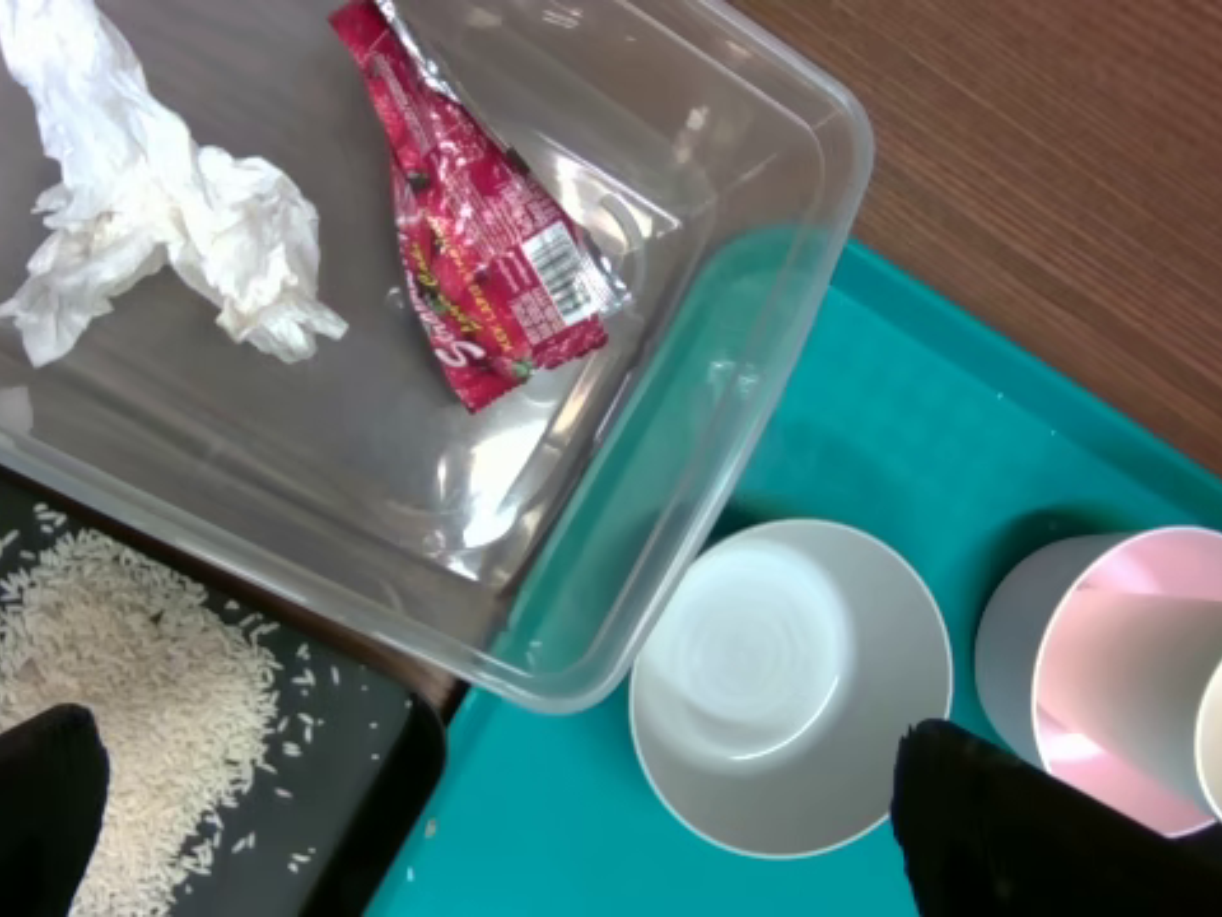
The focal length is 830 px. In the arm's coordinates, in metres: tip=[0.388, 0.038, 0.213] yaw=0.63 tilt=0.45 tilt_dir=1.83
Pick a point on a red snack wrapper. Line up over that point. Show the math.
Red snack wrapper: pixel (510, 284)
Spot straight below the gripper: (399, 527)
Offset right in the picture ≈ 0.036 m
Offset up in the picture ≈ 0.086 m
Picture right, in the arm's axes = (cos(yaw), sin(yaw)) = (cos(0.63), sin(0.63)) = (0.808, 0.589)
Picture up, in the arm's axes = (-sin(yaw), cos(yaw)) = (-0.589, 0.808)
Move = offset right · picture right + offset up · picture up = 0.036 · (0.808, 0.589) + 0.086 · (-0.589, 0.808) = (-0.022, 0.091) m
New position = tip + move = (0.388, 0.038) + (-0.022, 0.091) = (0.366, 0.129) m
Length of the move = √((-0.022)² + 0.091²) = 0.094 m
Lined up already (within 0.02 m)? 0.094 ≥ 0.02, so no
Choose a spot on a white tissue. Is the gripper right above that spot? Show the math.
White tissue: pixel (159, 202)
Spot straight below the gripper: (399, 527)
Offset right in the picture ≈ -0.073 m
Offset up in the picture ≈ 0.102 m
Picture right, in the arm's axes = (cos(yaw), sin(yaw)) = (cos(0.63), sin(0.63)) = (0.808, 0.589)
Picture up, in the arm's axes = (-sin(yaw), cos(yaw)) = (-0.589, 0.808)
Move = offset right · picture right + offset up · picture up = -0.073 · (0.808, 0.589) + 0.102 · (-0.589, 0.808) = (-0.119, 0.039) m
New position = tip + move = (0.388, 0.038) + (-0.119, 0.039) = (0.269, 0.077) m
Length of the move = √((-0.119)² + 0.039²) = 0.125 m
Lined up (within 0.02 m)? 0.125 ≥ 0.02, so no
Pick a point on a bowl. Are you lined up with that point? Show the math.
Bowl: pixel (793, 671)
Spot straight below the gripper: (399, 527)
Offset right in the picture ≈ 0.157 m
Offset up in the picture ≈ -0.060 m
Picture right, in the arm's axes = (cos(yaw), sin(yaw)) = (cos(0.63), sin(0.63)) = (0.808, 0.589)
Picture up, in the arm's axes = (-sin(yaw), cos(yaw)) = (-0.589, 0.808)
Move = offset right · picture right + offset up · picture up = 0.157 · (0.808, 0.589) + (-0.060) · (-0.589, 0.808) = (0.162, 0.044) m
New position = tip + move = (0.388, 0.038) + (0.162, 0.044) = (0.550, 0.082) m
Length of the move = √(0.162² + 0.044²) = 0.168 m
Lined up (within 0.02 m)? 0.168 ≥ 0.02, so no
